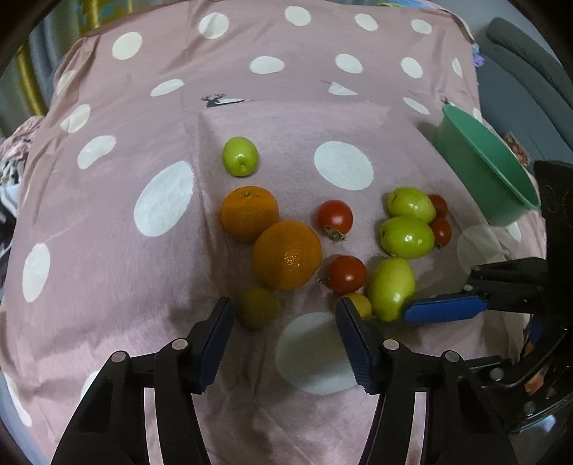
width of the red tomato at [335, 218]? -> Roughly 0.030m.
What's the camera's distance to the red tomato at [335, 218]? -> Roughly 0.165m.
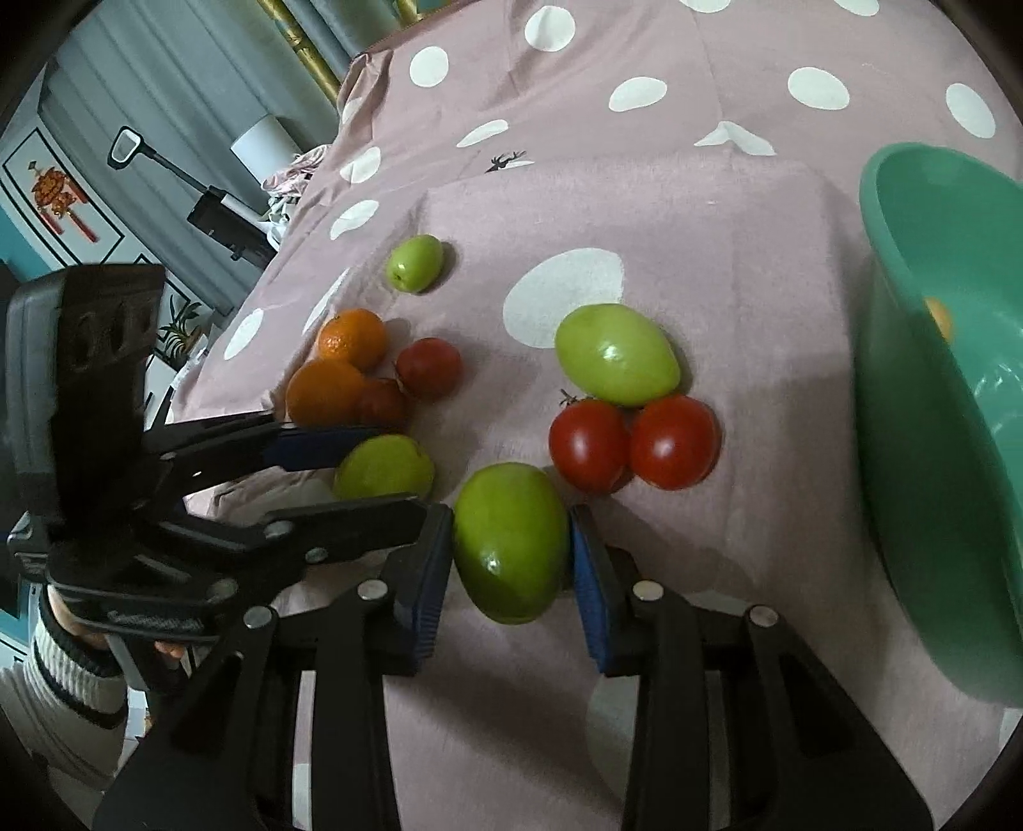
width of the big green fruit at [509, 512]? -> Roughly 0.031m.
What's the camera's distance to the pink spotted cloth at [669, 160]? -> Roughly 0.177m.
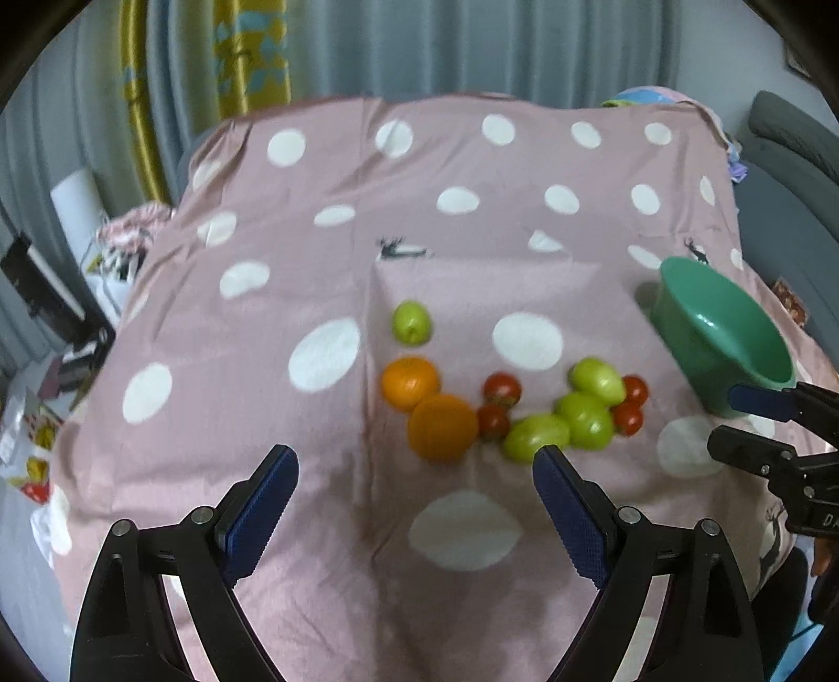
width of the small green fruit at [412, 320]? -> Roughly 0.034m.
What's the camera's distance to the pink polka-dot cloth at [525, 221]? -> Roughly 0.458m.
